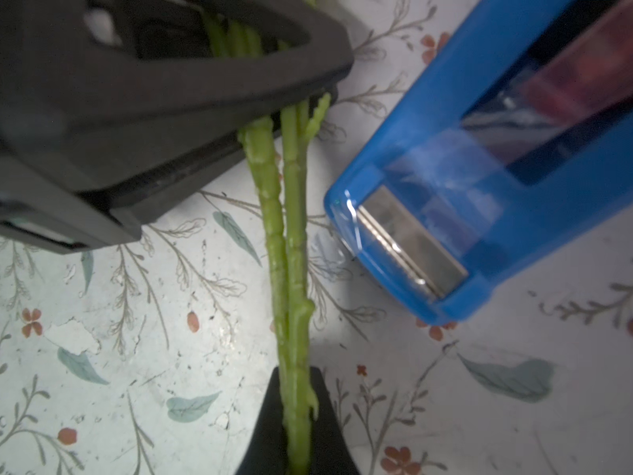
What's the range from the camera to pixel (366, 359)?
Roughly 10cm from the viewpoint.

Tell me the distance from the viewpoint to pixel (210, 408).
Roughly 11cm.

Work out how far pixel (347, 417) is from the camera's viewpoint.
Pixel (347, 417) sits about 10cm away.

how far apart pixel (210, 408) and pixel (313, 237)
They're about 8cm apart.

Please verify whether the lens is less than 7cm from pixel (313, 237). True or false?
false

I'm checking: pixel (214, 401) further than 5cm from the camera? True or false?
true

